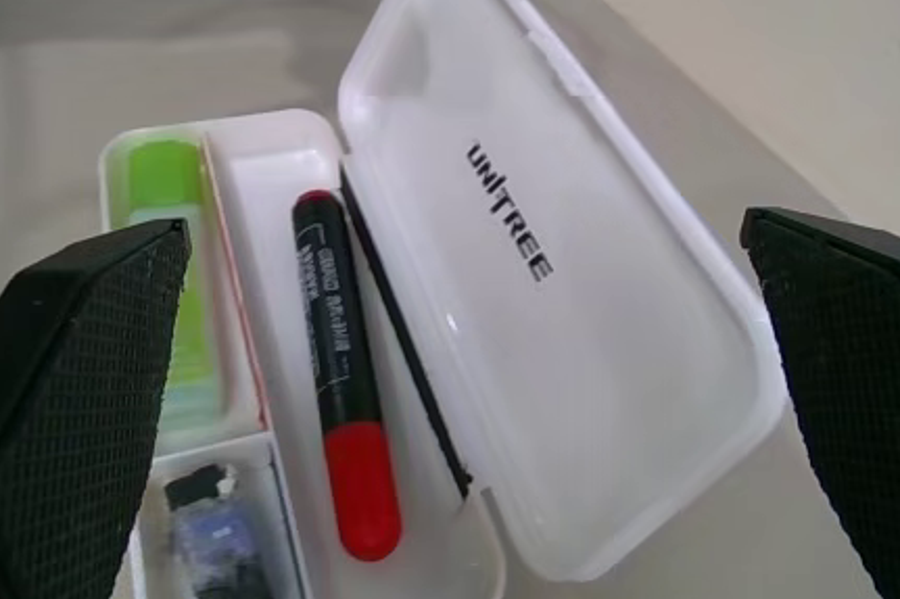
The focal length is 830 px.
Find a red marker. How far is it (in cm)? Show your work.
Position in the image: (341, 353)
Edges: (317, 381), (372, 371)
Size in the image = √((372 − 317)² + (381 − 371)²) = 56 px
Real size ≈ 1.7 cm
Depth = focal length × real size / size in the image = 830 × 1.7 / 56 = 25.2 cm
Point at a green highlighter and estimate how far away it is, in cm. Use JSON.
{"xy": [170, 184], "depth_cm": 29.4}
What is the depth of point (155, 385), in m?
0.092
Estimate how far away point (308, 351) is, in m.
0.278
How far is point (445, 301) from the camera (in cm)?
26.5
